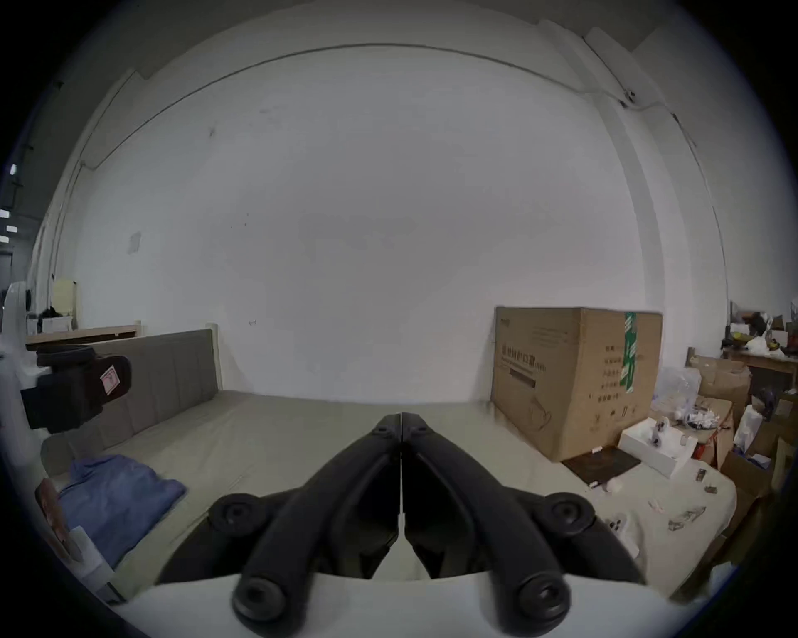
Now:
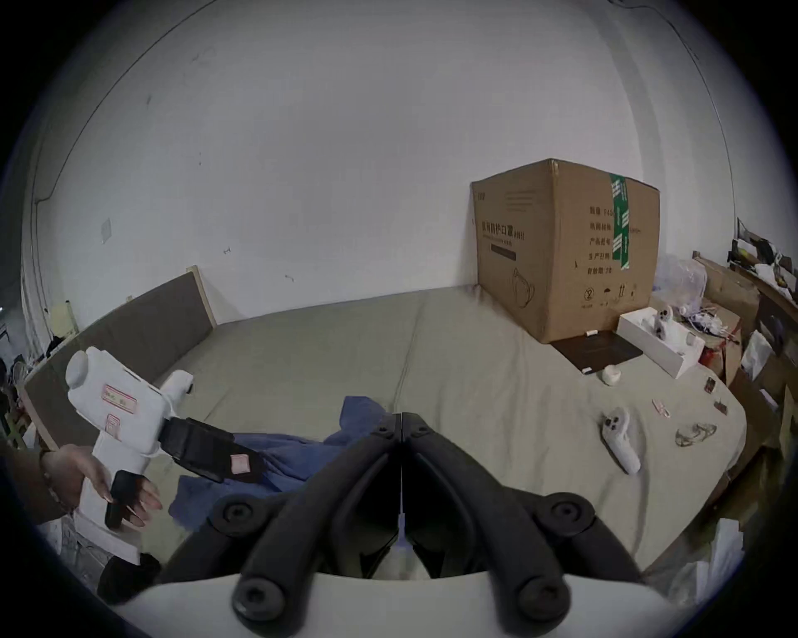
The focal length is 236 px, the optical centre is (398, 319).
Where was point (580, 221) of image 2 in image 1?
[597, 358]
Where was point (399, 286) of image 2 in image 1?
[417, 396]
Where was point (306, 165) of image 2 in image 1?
[349, 263]
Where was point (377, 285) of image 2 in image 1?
[396, 392]
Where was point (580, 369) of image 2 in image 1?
[588, 484]
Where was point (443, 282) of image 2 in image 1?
[458, 397]
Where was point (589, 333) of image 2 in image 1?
[594, 450]
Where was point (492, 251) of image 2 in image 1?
[510, 374]
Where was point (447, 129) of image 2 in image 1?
[481, 252]
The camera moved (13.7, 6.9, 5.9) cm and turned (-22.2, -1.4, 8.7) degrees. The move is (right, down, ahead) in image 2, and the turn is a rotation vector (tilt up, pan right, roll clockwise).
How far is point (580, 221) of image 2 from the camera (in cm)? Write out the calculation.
Same point in image 1: (597, 358)
Lens distortion: too large to triangulate
Estimated depth ~ 44.3 cm
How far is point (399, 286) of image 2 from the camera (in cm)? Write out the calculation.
Same point in image 1: (417, 396)
Lens distortion: small
With the camera's turn undone = (417, 396) rotated by (22.2, 1.4, -8.7) degrees = (426, 298)
Parallax in x = 426 - 399 = 27 px
Pixels from centre = 426 - 398 = 28 px
Depth = (focal length * move right - pixels from centre * move ahead) / parallax = (236 * 13.7 - 28 * 5.9) / 27 = (3233.2 - 165.2) / 27 = 3068 / 27 = 113.6 cm
